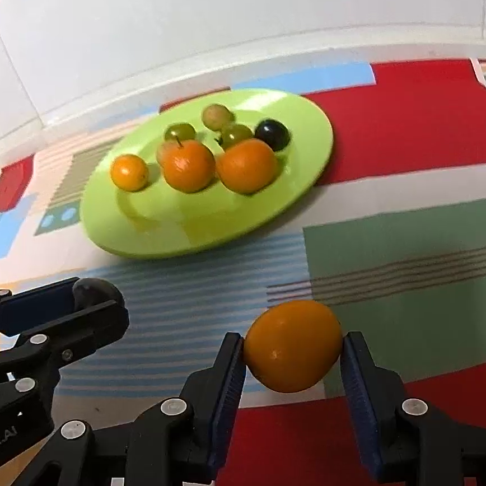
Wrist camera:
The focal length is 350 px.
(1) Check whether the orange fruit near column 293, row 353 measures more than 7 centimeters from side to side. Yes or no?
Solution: no
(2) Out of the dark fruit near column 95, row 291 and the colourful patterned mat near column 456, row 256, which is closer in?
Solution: the dark fruit
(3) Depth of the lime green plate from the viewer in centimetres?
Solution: about 20.6 centimeters
